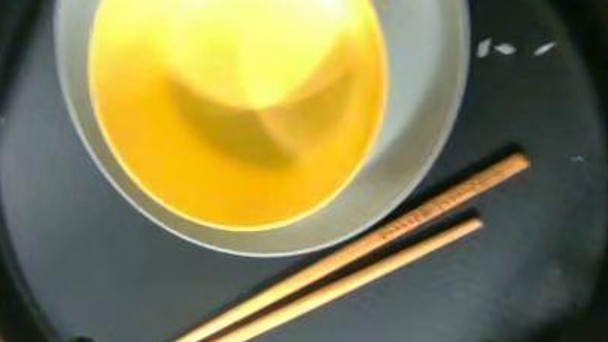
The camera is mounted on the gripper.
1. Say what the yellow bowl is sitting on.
a grey plate
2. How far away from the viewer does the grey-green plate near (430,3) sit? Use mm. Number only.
202
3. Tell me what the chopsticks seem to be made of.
They seem to be made of wood.
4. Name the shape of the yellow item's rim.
round
